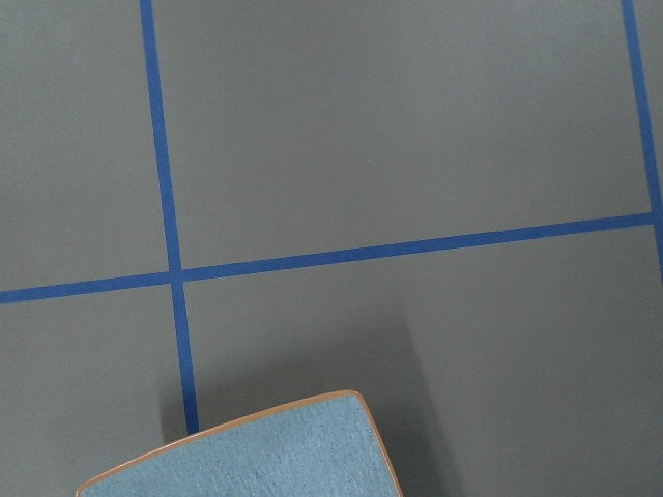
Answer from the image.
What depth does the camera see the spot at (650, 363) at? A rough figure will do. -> I'd estimate 40 centimeters.
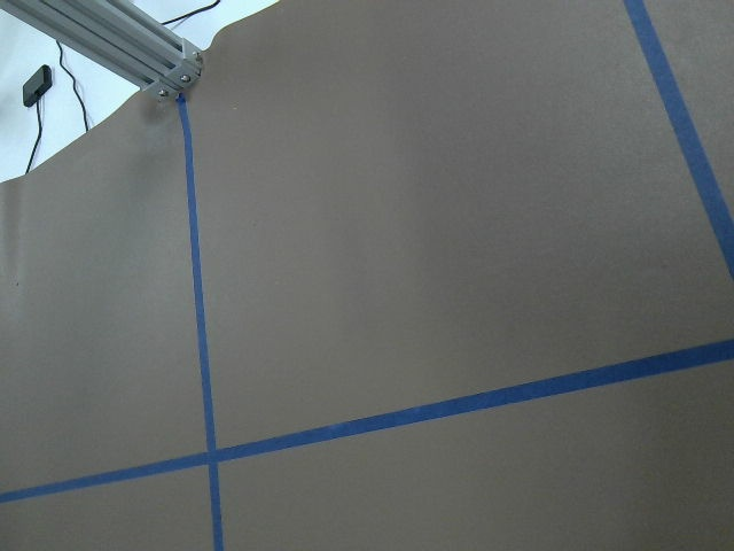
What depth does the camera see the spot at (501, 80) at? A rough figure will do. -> I'd estimate 37 centimeters.
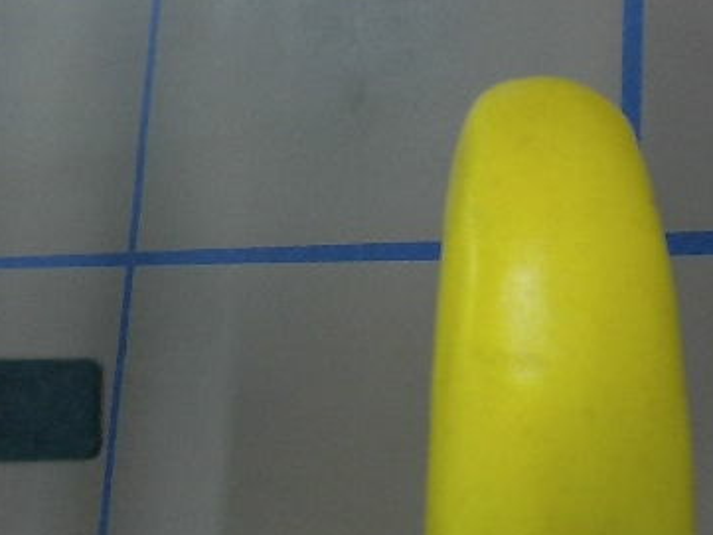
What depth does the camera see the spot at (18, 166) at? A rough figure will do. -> I'd estimate 83 centimeters.
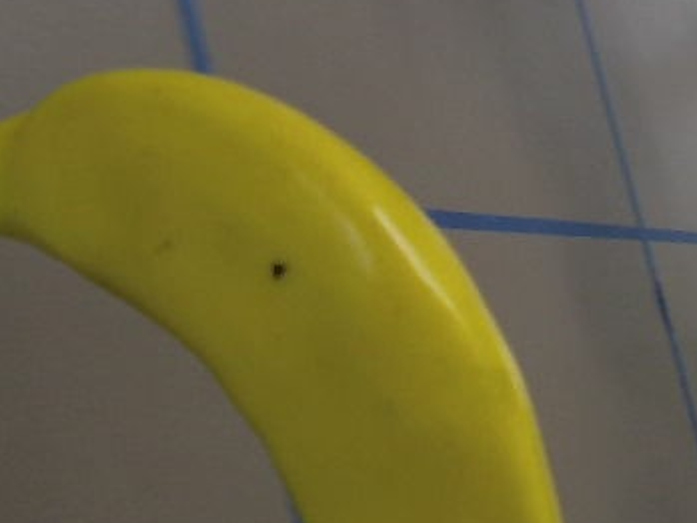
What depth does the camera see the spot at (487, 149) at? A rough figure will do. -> I'd estimate 52 centimeters.
